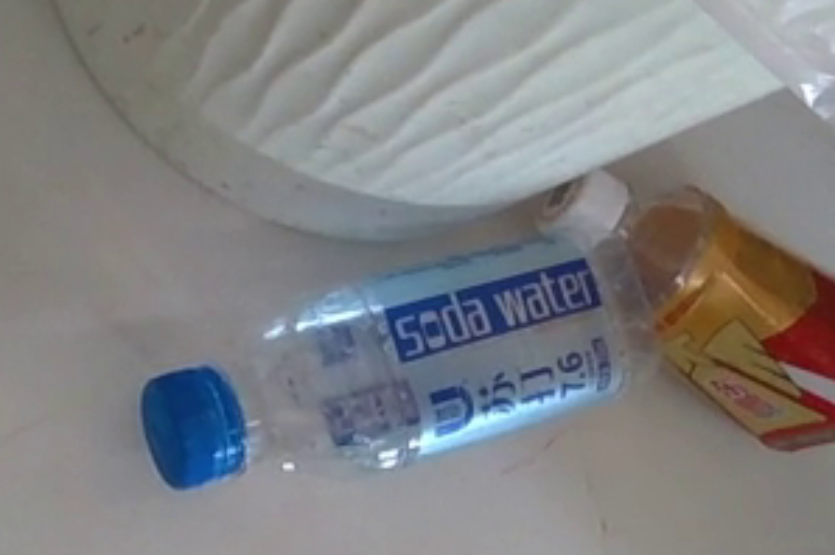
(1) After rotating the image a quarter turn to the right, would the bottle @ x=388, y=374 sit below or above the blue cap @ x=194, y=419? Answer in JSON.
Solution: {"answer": "below"}
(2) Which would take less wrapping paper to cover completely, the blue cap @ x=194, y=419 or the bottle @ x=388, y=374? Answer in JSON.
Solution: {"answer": "the blue cap"}
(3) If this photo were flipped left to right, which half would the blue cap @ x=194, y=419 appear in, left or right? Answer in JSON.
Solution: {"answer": "right"}
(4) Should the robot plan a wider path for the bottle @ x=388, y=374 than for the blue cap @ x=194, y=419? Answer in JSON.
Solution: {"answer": "yes"}
